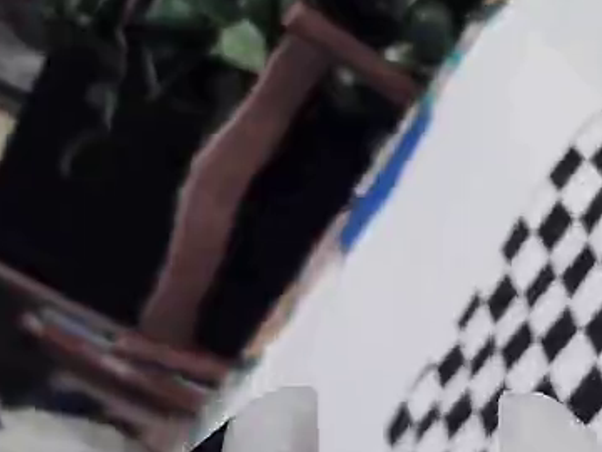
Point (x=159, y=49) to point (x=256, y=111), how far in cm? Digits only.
25.3

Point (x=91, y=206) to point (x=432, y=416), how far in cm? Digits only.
78.5

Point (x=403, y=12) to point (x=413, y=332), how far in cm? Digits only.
65.0

